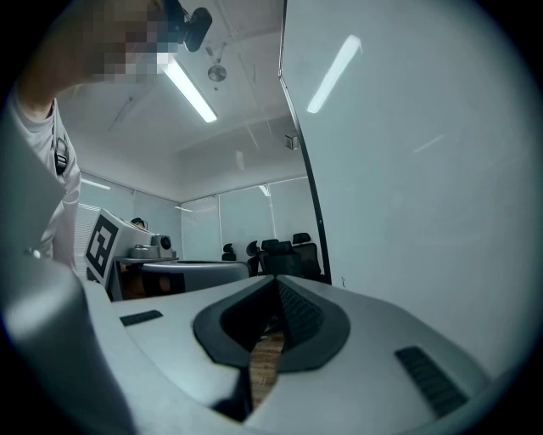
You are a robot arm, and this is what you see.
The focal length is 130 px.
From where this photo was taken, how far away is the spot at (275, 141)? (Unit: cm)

about 269.3cm

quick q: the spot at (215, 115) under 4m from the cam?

yep

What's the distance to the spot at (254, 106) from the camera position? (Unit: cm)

about 205.4cm

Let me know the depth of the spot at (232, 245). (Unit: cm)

about 251.3cm

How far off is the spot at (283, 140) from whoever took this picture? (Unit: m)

about 2.628m

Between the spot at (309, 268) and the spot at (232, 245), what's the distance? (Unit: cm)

about 155.7cm

